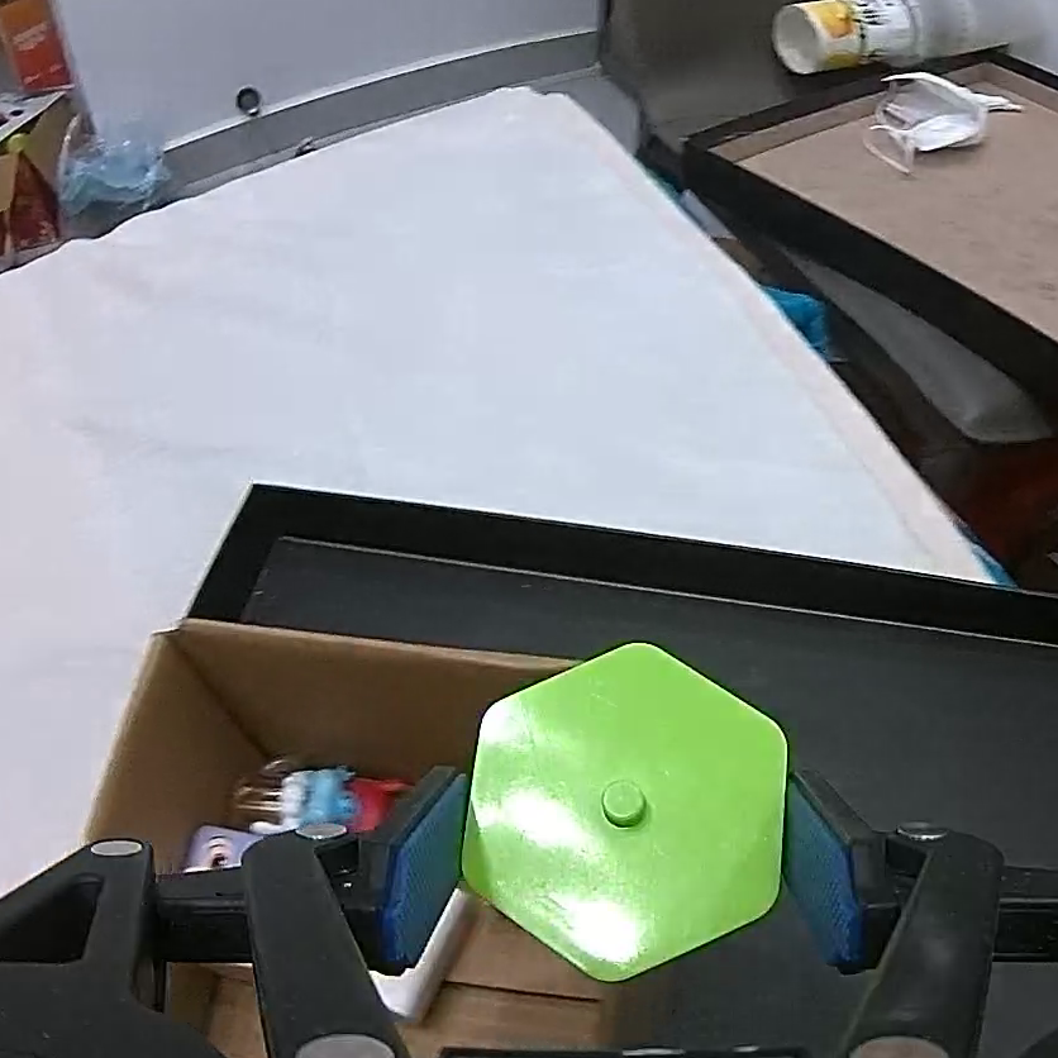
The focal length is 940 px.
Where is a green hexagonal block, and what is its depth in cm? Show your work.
Position in the image: (629, 791)
Edges: (468, 882), (785, 741)
Span in pixels = √((785 − 468)² + (882 − 741)²) = 347 px
Physical span ≈ 5.1 cm
Depth = focal length × physical span ÷ span in pixels = 940 × 5.1 ÷ 347 = 13.8 cm
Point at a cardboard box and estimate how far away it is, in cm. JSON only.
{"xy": [228, 700], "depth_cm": 30.2}
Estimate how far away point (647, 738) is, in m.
0.14
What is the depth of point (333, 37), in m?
1.38
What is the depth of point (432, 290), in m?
0.52
